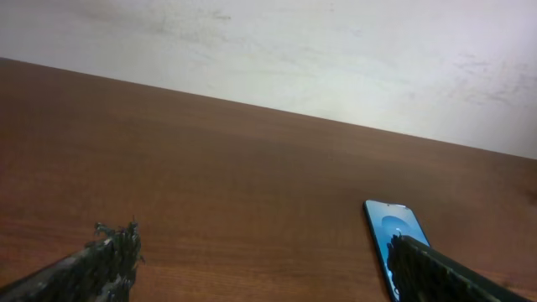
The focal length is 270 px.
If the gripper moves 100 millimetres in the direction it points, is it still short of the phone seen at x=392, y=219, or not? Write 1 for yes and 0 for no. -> 1
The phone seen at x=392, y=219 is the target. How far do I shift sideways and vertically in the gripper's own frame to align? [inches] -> right by 6.8 and down by 7.1
